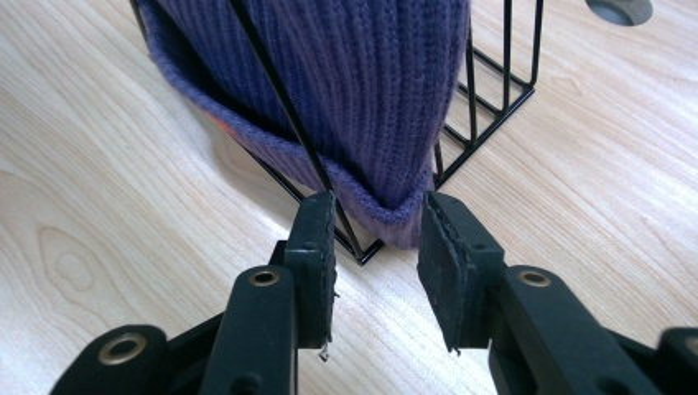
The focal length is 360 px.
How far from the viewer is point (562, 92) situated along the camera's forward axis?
23.0 centimetres

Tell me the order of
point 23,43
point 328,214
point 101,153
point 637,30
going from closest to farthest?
point 328,214
point 101,153
point 23,43
point 637,30

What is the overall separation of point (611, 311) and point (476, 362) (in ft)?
0.24

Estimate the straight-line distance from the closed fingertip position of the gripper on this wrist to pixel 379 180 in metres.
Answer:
0.02

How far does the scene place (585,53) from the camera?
0.24 m

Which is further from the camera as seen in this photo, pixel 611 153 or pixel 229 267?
pixel 611 153

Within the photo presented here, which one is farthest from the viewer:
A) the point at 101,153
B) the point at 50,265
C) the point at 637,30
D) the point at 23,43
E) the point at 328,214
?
the point at 637,30

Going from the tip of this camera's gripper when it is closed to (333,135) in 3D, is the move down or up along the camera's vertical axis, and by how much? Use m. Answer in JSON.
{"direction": "up", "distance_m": 0.029}

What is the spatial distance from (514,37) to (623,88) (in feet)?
0.26

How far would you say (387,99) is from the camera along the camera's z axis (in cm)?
10.2

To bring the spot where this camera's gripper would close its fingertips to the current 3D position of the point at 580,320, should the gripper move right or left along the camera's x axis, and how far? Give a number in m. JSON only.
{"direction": "right", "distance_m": 0.025}

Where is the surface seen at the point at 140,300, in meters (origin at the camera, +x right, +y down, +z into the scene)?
(-0.101, 0.050, 0.173)

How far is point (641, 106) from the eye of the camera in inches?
8.98

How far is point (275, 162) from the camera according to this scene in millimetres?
164

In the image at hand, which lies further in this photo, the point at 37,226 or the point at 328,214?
the point at 37,226

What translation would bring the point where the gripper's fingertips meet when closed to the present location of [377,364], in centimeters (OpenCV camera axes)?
(0.5, 7.1, 5.2)

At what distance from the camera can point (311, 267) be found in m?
0.07

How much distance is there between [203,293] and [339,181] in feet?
0.31

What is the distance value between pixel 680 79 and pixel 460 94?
0.499 feet

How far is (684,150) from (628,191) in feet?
0.17

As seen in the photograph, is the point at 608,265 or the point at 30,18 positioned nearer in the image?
the point at 608,265

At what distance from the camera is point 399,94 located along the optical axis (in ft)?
0.33

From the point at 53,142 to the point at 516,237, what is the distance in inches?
10.46

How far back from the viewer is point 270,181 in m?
0.20

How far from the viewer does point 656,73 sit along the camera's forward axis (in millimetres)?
240

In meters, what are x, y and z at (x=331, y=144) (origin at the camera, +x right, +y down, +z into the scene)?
(-0.006, -0.020, 0.133)

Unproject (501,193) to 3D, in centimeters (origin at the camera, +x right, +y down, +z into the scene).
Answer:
(8.6, -0.2, 20.0)
